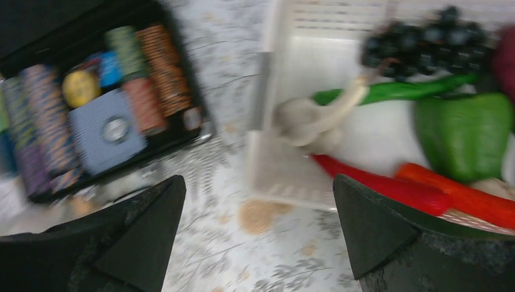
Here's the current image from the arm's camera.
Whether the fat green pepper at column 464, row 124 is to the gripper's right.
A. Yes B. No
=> A.
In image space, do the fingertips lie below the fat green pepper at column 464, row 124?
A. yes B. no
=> A.
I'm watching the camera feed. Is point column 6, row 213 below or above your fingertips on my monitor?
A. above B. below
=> B.
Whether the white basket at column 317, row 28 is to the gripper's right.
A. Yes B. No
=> A.
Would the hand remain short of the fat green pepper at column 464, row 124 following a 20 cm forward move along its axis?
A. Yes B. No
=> B.
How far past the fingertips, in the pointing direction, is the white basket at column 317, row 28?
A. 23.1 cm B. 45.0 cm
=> A.
